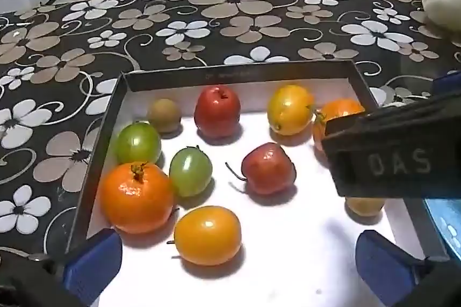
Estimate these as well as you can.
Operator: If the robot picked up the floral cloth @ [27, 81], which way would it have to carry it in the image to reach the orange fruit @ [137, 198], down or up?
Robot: down
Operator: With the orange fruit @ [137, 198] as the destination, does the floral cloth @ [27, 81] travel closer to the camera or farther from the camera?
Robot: closer
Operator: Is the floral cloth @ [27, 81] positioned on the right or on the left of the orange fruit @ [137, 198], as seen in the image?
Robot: left
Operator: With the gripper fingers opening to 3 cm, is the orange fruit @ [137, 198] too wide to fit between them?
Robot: yes
